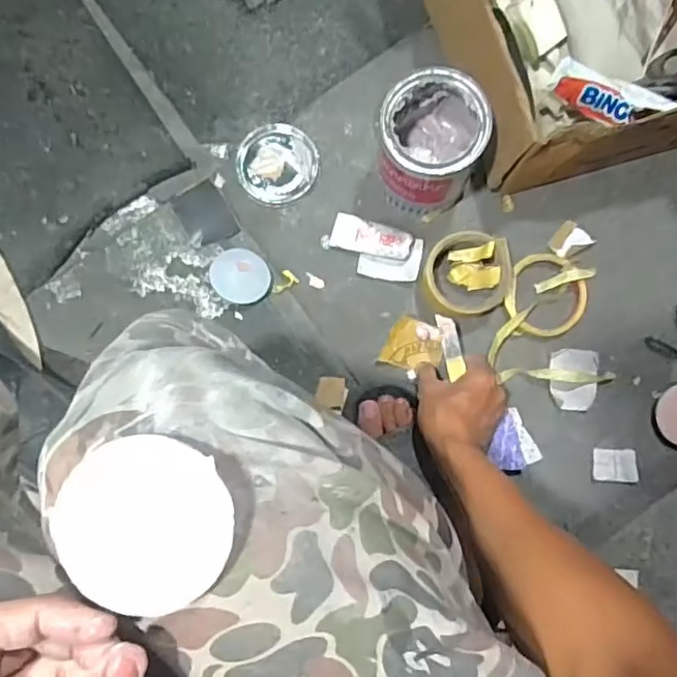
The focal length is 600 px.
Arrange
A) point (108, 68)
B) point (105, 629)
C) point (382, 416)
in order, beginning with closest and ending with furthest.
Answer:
1. point (105, 629)
2. point (382, 416)
3. point (108, 68)

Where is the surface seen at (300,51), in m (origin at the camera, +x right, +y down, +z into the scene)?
(-0.045, -0.339, 0.705)

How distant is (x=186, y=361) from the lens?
0.882ft

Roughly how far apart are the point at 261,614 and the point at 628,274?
586 millimetres

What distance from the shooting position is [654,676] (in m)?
0.310

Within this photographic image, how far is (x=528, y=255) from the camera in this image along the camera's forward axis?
2.231 feet

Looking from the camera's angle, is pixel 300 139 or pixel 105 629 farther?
pixel 300 139

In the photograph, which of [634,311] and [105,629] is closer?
[105,629]

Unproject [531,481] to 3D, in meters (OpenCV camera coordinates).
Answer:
(0.211, 0.157, 0.654)

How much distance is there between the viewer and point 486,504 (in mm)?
467

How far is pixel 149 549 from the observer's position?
0.226 meters

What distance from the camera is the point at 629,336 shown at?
25.94 inches

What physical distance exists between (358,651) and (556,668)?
0.553ft

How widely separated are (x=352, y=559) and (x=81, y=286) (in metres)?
0.538

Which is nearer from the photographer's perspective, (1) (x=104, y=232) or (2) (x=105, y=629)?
(2) (x=105, y=629)

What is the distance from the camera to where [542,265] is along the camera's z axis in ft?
2.221

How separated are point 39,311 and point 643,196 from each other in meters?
0.698

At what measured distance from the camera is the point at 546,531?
16.54 inches

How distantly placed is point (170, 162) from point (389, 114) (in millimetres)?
266

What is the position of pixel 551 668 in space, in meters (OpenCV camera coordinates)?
(0.127, 0.197, 0.356)

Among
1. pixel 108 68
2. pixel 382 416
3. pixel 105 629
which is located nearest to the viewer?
pixel 105 629

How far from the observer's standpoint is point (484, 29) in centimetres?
56.5

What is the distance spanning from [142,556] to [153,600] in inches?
0.68
